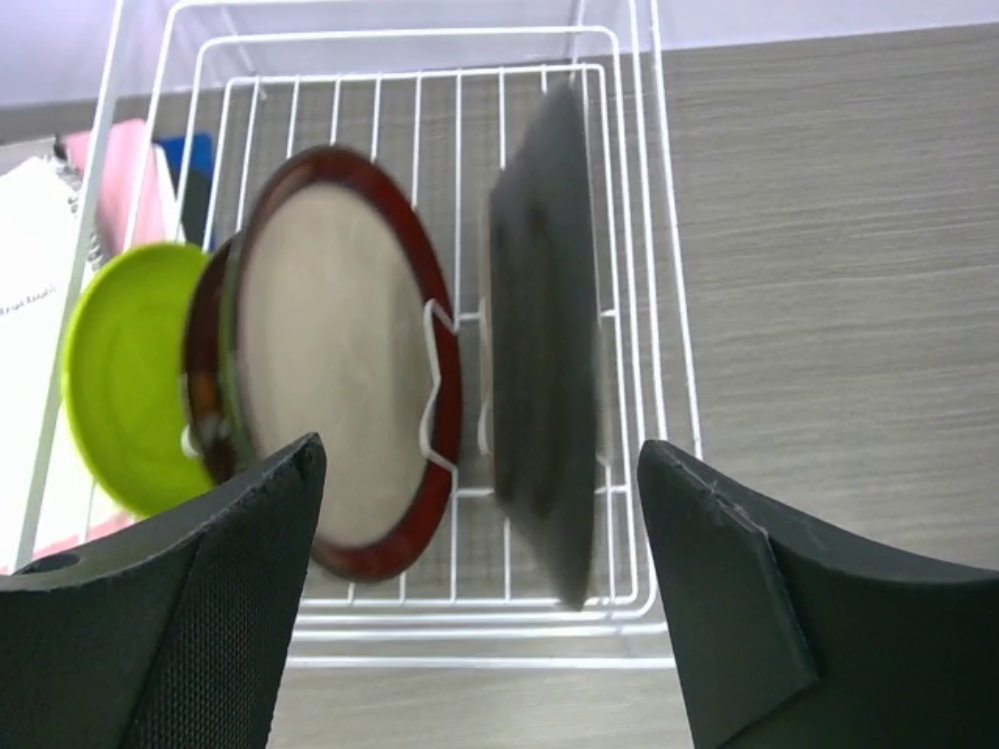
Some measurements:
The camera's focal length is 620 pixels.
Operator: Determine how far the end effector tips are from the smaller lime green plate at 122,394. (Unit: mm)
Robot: 223 millimetres
